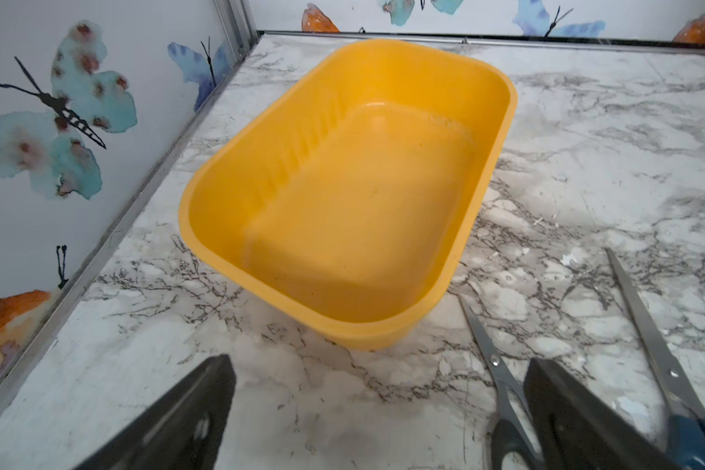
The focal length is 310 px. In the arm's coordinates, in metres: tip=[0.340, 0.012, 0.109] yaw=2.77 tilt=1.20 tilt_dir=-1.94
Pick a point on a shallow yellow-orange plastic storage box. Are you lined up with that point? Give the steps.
Shallow yellow-orange plastic storage box: at (331, 208)
Where the gripper would land if lowered straight down: (377, 426)
Error right in the image ≈ -0.037 m
Error up in the image ≈ 0.139 m
Image right, in the arm's axes = (cos(yaw), sin(yaw)) = (cos(2.77), sin(2.77)) = (-0.932, 0.363)
Image up, in the arm's axes = (-sin(yaw), cos(yaw)) = (-0.363, -0.932)
Move = error right * image right + error up * image up = -0.037 * (-0.932, 0.363) + 0.139 * (-0.363, -0.932) = (-0.016, -0.143) m
New position = tip + move = (0.340, 0.012) + (-0.016, -0.143) = (0.324, -0.131) m
Length of the move = sqrt((-0.016)^2 + (-0.143)^2) = 0.144 m
Lined up (within 0.02 m)? 0.144 >= 0.02, so no
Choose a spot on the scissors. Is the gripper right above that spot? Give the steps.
Scissors: at (704, 447)
Where the gripper would land if lowered straight down: (377, 426)
Error right in the image ≈ 0.164 m
Error up in the image ≈ -0.010 m
Image right, in the arm's axes = (cos(yaw), sin(yaw)) = (cos(2.77), sin(2.77)) = (-0.932, 0.363)
Image up, in the arm's axes = (-sin(yaw), cos(yaw)) = (-0.363, -0.932)
Move = error right * image right + error up * image up = 0.164 * (-0.932, 0.363) + (-0.010) * (-0.363, -0.932) = (-0.149, 0.069) m
New position = tip + move = (0.340, 0.012) + (-0.149, 0.069) = (0.191, 0.081) m
Length of the move = sqrt((-0.149)^2 + 0.069^2) = 0.164 m
Lined up (within 0.02 m)? 0.164 >= 0.02, so no
